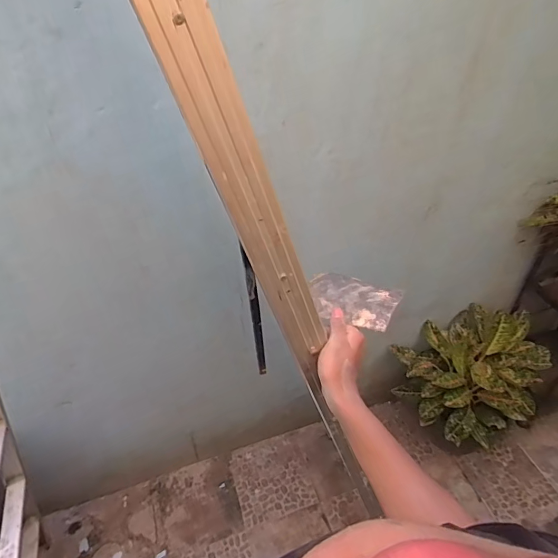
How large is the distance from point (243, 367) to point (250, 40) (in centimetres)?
97.5

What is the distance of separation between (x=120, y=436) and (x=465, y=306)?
4.578 feet

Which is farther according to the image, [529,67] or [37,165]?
[529,67]

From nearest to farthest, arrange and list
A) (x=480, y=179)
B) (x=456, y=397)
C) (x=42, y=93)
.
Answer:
1. (x=42, y=93)
2. (x=480, y=179)
3. (x=456, y=397)

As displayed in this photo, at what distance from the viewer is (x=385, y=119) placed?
1.002 metres

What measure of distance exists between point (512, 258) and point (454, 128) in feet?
2.162

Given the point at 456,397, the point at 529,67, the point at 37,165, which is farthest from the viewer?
the point at 456,397

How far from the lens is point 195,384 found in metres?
1.415

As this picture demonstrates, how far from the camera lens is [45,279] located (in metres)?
0.977

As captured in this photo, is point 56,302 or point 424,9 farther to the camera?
point 56,302

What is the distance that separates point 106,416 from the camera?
1390mm

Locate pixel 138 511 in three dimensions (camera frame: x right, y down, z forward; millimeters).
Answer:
(-557, 923, 1645)

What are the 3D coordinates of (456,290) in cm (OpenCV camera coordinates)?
(67.3, 4.5, 157.5)

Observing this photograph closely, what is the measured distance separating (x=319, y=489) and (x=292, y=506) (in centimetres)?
13.1

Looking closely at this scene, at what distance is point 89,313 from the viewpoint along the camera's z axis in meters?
1.099

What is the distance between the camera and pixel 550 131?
115.4 cm

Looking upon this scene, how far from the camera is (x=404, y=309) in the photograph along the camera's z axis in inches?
63.77

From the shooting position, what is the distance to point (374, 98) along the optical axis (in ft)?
3.111

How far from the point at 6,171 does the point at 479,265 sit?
143.4 centimetres

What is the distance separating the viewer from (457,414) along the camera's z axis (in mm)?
1526

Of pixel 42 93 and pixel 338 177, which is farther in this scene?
pixel 338 177

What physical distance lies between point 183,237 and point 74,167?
0.951ft

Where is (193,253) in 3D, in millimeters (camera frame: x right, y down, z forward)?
(-218, -65, 1057)
